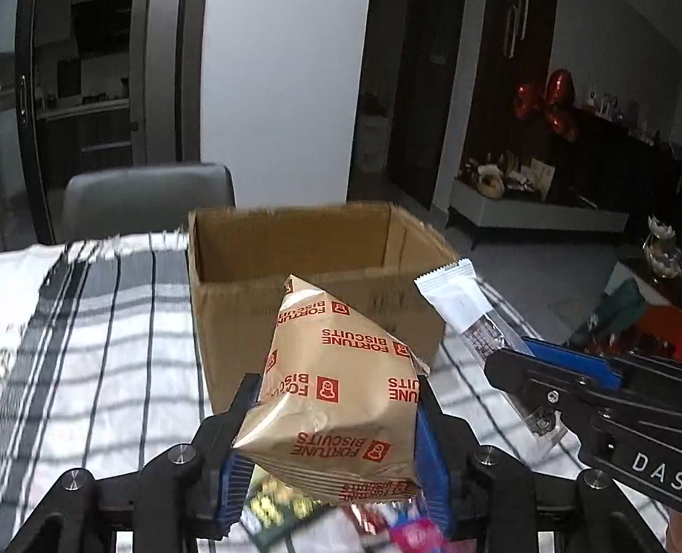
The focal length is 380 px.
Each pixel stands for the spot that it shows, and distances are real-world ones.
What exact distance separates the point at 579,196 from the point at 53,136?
4.632 meters

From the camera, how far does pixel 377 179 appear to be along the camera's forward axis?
3.569 meters

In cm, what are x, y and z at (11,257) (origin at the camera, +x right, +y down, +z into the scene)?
(-65.3, -4.5, 53.5)

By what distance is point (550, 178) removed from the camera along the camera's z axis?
2.426 meters

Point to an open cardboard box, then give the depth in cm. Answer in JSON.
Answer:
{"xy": [315, 265], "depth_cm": 44.8}

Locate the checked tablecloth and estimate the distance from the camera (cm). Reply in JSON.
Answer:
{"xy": [124, 363], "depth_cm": 37.7}

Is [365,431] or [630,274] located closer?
[365,431]

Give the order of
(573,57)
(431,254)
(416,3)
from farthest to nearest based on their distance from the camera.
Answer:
(416,3)
(573,57)
(431,254)

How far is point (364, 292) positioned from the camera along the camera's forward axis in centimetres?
30.2

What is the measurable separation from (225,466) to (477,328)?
135mm

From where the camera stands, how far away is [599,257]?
2713 millimetres

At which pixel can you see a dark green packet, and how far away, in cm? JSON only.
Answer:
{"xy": [278, 513], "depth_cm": 24.8}

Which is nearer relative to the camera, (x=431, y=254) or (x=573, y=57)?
(x=431, y=254)

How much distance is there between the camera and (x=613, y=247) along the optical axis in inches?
117.44

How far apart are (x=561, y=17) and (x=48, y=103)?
4.559 m

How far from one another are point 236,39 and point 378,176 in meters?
2.687

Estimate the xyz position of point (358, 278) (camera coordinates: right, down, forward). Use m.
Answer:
(0.013, 0.001, 0.293)

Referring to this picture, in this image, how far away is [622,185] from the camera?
2.791 metres

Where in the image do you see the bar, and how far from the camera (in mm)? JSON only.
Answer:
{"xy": [468, 308], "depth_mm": 177}

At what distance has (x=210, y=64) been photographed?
3.732ft

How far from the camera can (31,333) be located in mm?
380
